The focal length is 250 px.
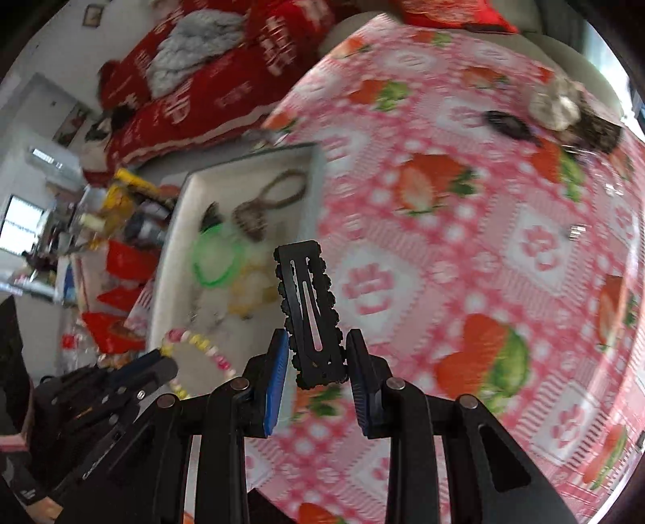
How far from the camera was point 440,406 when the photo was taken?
0.067 metres

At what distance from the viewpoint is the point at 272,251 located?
257mm

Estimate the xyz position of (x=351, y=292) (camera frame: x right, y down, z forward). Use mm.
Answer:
(32, 16, 220)

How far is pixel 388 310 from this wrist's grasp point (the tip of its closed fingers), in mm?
96

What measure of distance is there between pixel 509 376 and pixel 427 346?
83 millimetres

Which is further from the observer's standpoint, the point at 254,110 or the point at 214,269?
the point at 254,110

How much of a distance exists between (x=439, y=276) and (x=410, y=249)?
0.035 m

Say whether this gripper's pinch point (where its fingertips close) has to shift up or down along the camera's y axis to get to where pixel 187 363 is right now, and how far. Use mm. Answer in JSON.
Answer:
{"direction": "down", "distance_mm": 29}

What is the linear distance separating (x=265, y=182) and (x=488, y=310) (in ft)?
0.908

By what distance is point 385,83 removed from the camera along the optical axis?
27.2 centimetres

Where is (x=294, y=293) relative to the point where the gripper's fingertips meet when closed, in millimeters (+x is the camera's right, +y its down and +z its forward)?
(-13, -27, 6)

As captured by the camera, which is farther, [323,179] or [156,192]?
[156,192]

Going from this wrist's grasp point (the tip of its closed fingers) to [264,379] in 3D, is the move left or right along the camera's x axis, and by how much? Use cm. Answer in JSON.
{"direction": "left", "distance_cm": 1.9}

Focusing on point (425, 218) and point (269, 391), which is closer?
point (269, 391)

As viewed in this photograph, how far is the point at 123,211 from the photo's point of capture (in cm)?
61.4

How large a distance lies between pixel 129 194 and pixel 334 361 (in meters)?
0.765

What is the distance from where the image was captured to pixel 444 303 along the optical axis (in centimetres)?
18.6

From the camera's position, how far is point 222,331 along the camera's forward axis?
25.8cm

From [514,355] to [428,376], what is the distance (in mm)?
80

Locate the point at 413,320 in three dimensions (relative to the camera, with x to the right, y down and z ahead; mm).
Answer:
(81, 38, 193)

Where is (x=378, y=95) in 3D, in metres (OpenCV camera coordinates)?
(0.086, -0.247, 0.269)

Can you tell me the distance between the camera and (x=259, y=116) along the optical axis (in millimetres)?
978

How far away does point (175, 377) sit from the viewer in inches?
6.30

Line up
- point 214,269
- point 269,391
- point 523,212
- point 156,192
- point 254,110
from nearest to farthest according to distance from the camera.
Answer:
point 269,391 → point 523,212 → point 214,269 → point 156,192 → point 254,110

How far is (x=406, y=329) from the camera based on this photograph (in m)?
0.193

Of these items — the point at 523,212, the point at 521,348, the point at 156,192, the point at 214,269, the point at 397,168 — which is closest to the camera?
the point at 521,348

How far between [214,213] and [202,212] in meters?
0.049
